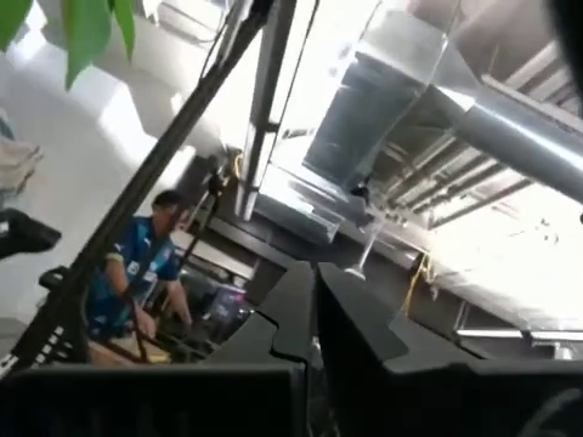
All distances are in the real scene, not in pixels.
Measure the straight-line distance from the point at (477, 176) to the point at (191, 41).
238 cm
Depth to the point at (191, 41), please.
298 cm
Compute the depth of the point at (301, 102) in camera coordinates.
283 cm
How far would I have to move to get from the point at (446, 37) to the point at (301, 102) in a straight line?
102 cm
